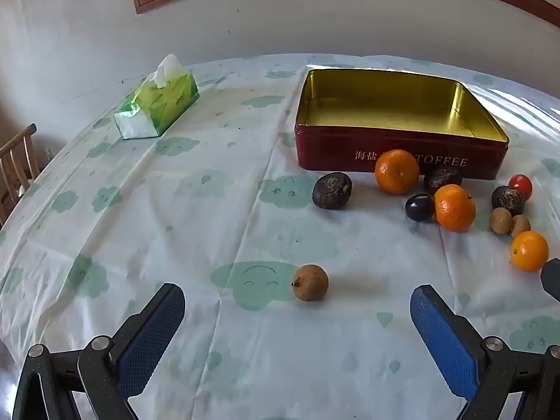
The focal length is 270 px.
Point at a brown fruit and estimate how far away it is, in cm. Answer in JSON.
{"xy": [311, 282], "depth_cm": 16.7}
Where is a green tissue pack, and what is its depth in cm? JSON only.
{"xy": [161, 98], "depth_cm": 35.5}
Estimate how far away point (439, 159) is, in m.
0.238
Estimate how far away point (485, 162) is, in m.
0.229
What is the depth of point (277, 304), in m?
0.179
